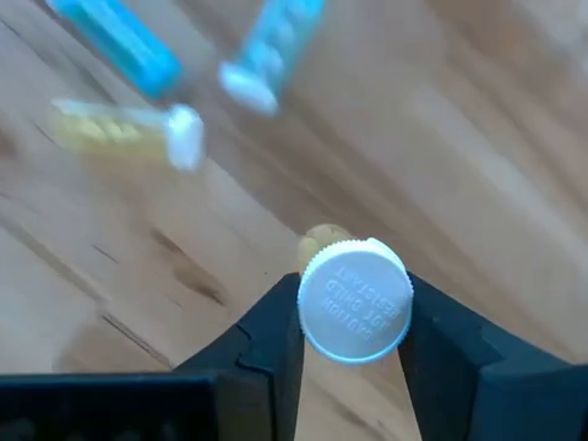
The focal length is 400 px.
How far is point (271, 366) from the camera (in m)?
0.060
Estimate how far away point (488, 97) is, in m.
0.204
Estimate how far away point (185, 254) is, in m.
0.198
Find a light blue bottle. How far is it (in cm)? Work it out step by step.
Location: (252, 77)
Endpoints: (247, 36), (297, 59)
Size in pixels = sqrt((297 - 247)^2 + (59 - 36)^2) = 55 px
True size ≈ 2.8 cm
Depth = focal length * true size / size in pixels = 400 * 2.8 / 55 = 20.4 cm
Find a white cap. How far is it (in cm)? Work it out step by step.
Location: (357, 287)
Endpoints: (355, 240), (355, 363)
Size in pixels = 363 - 240 = 123 px
True size ≈ 2.7 cm
Depth = focal length * true size / size in pixels = 400 * 2.7 / 123 = 8.8 cm
